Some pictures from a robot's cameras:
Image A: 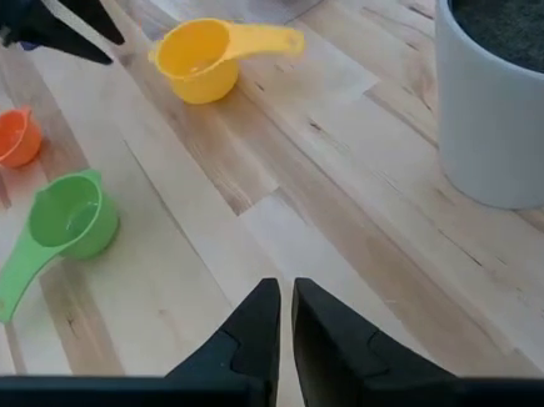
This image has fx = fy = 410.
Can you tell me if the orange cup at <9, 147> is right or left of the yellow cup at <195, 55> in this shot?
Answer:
left
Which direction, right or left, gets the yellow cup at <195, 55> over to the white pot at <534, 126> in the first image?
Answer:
right
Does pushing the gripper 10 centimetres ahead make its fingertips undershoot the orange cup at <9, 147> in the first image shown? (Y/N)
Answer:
Y
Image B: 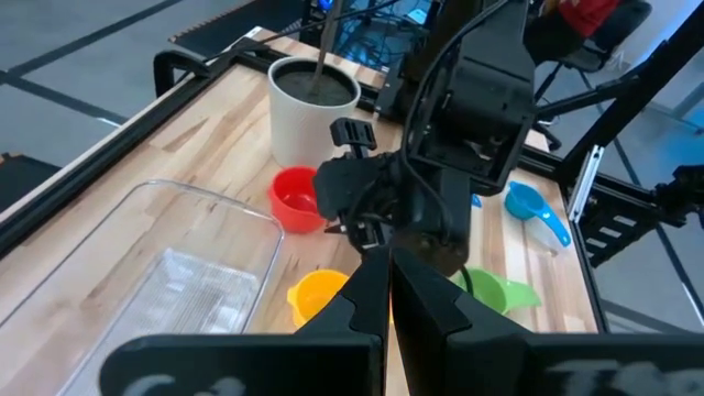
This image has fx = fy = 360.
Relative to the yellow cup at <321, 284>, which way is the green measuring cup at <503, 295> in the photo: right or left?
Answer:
right
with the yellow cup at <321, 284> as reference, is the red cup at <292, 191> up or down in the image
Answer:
up
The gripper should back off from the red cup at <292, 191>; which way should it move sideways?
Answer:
right
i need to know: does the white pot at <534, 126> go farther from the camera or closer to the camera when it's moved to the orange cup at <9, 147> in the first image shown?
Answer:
farther
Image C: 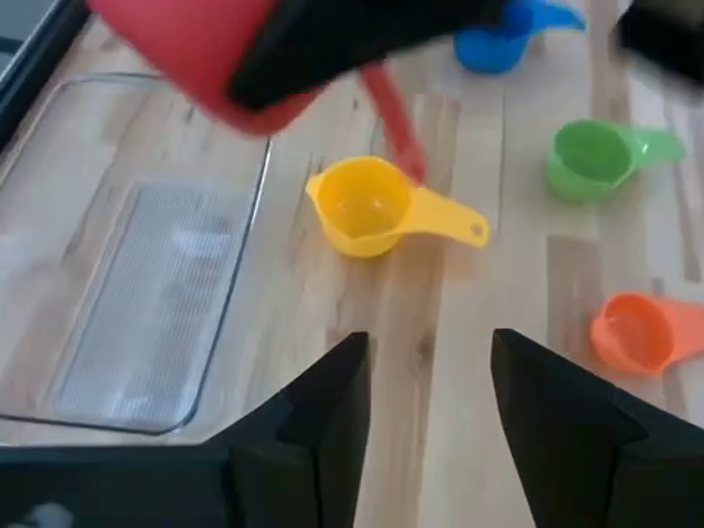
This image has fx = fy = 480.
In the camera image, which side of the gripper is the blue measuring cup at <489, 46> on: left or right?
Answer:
right
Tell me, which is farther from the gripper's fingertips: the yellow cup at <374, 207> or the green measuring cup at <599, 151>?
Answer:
the green measuring cup
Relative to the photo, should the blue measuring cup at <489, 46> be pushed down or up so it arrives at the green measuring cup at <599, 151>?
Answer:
down
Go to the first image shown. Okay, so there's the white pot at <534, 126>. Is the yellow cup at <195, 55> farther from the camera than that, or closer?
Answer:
farther
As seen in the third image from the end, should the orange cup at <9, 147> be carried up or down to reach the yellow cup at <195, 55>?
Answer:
up
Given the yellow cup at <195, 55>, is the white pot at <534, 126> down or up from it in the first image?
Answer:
down
